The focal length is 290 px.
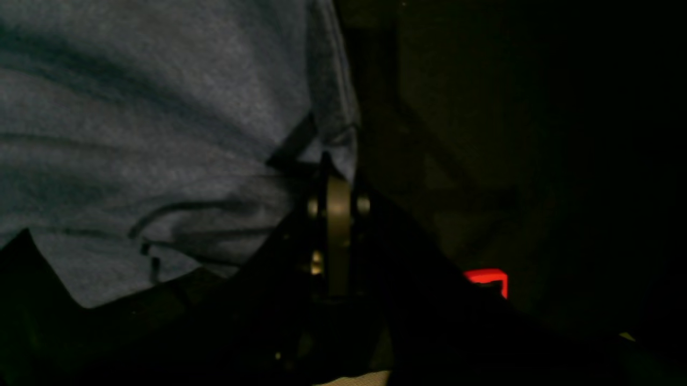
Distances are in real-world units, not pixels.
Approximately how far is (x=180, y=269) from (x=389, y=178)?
11.2 centimetres

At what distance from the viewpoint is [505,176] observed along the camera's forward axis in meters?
0.169

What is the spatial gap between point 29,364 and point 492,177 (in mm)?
273

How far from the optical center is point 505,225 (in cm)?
17.6

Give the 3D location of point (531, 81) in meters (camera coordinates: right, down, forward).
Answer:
(0.103, -0.061, 0.160)

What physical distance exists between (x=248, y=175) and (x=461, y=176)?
0.114m

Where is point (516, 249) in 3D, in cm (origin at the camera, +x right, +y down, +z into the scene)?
(10.6, 3.5, 18.0)

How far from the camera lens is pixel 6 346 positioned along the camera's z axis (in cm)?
14.9

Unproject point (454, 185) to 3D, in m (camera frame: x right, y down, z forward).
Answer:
(0.062, -0.004, 0.166)

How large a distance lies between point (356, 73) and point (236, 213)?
0.289 ft

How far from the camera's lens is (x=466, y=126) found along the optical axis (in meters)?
0.160

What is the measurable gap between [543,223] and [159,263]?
213 mm

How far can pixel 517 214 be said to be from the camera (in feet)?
0.576

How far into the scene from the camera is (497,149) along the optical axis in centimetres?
16.5

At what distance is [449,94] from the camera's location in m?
0.155

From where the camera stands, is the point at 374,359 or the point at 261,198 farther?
the point at 374,359

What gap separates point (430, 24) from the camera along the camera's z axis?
0.482 ft

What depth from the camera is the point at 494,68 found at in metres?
0.156

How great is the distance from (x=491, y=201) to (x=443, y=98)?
2.60 inches
